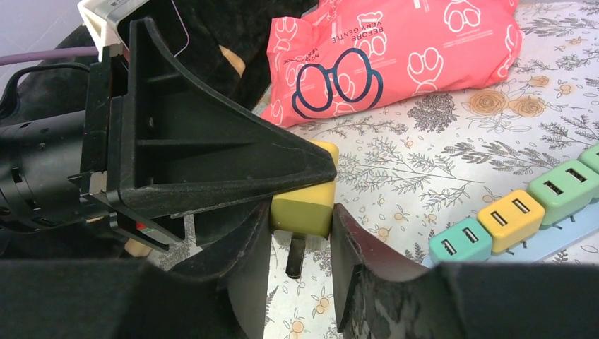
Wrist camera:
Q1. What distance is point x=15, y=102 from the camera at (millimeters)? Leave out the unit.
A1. 286

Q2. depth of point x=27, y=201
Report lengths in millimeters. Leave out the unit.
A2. 141

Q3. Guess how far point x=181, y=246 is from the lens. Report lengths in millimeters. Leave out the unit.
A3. 433

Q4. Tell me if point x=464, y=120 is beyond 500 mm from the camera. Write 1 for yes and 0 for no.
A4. 0

